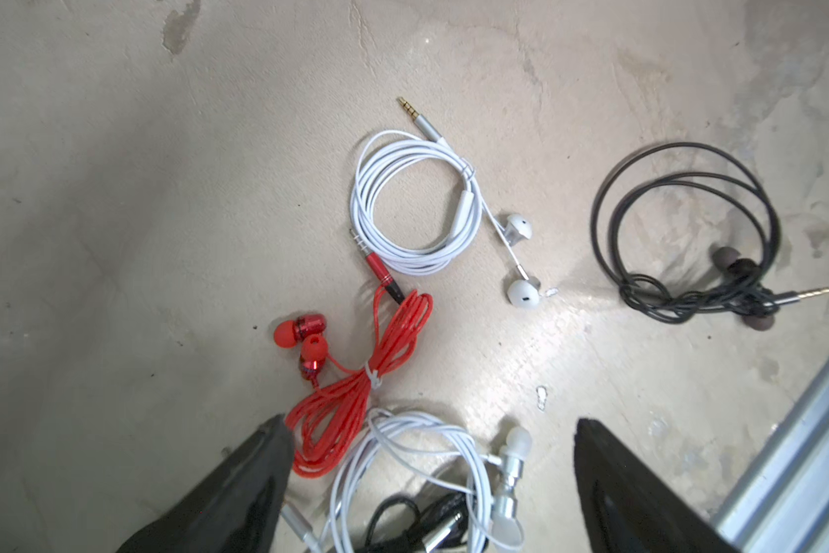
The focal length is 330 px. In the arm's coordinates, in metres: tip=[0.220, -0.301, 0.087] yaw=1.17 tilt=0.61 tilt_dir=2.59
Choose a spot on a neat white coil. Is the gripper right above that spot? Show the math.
Neat white coil: at (418, 262)
Spot straight below the gripper: (421, 373)
Error right in the image ≈ -0.001 m
Error up in the image ≈ 0.052 m
Image right, in the arm's axes = (cos(yaw), sin(yaw)) = (cos(1.17), sin(1.17)) = (0.390, 0.921)
Image up, in the arm's axes = (-sin(yaw), cos(yaw)) = (-0.921, 0.390)
Move = error right × image right + error up × image up = -0.001 × (0.390, 0.921) + 0.052 × (-0.921, 0.390) = (-0.048, 0.019) m
Goal = tip + move = (0.220, -0.301) + (-0.048, 0.019) = (0.172, -0.282) m
Distance to move = √((-0.048)² + 0.019²) = 0.052 m
Lined up (within 0.02 m)? 0.052 ≥ 0.02, so no
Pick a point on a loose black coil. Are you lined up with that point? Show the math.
Loose black coil: at (697, 301)
Spot straight below the gripper: (421, 373)
Error right in the image ≈ 0.146 m
Error up in the image ≈ 0.034 m
Image right, in the arm's axes = (cos(yaw), sin(yaw)) = (cos(1.17), sin(1.17)) = (0.390, 0.921)
Image up, in the arm's axes = (-sin(yaw), cos(yaw)) = (-0.921, 0.390)
Move = error right × image right + error up × image up = 0.146 × (0.390, 0.921) + 0.034 × (-0.921, 0.390) = (0.026, 0.148) m
Goal = tip + move = (0.220, -0.301) + (0.026, 0.148) = (0.246, -0.153) m
Distance to move = √(0.026² + 0.148²) = 0.150 m
Lined up (within 0.02 m)? 0.150 ≥ 0.02, so no
